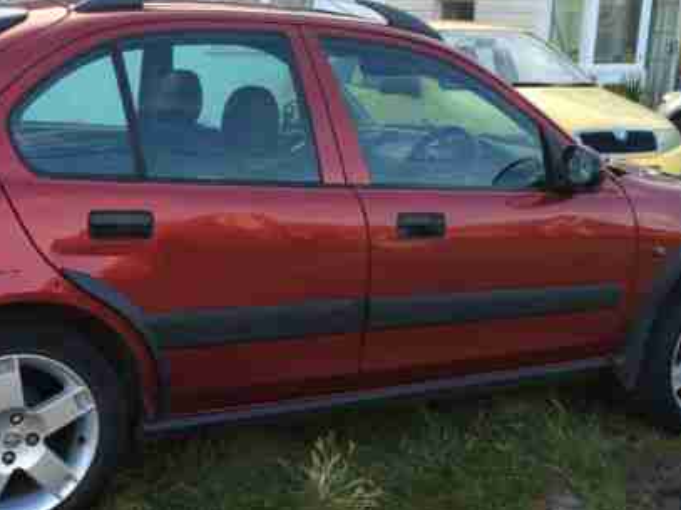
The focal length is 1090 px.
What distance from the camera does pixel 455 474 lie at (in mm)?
3986

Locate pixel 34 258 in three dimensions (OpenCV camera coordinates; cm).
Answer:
(-88, 1, 308)

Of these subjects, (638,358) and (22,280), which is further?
(638,358)

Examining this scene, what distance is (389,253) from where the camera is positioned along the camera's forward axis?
12.1 feet

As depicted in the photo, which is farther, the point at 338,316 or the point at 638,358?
the point at 638,358

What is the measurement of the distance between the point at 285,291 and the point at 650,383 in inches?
71.6

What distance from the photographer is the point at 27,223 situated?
3071mm

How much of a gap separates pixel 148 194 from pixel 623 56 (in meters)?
14.2

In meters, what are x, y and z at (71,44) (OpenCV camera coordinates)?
(-0.82, -0.64, 3.26)

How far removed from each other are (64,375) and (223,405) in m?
0.59

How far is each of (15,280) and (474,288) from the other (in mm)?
1655

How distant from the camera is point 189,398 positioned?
3523 mm

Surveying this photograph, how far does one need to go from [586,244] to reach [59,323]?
201 centimetres

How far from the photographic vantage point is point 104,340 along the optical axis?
3.33m

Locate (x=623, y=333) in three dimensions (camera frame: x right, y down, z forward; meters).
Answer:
(1.12, 0.31, 4.41)

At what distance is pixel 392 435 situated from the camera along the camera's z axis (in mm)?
4317

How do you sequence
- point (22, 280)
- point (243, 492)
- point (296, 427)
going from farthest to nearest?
point (296, 427) > point (243, 492) > point (22, 280)

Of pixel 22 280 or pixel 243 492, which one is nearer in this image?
pixel 22 280

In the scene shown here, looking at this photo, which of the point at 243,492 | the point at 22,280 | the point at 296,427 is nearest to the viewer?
the point at 22,280

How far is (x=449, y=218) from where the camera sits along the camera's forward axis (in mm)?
3824

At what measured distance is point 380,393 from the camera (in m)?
3.90

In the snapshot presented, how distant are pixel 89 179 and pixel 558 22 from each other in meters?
13.8

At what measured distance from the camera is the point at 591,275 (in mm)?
4208
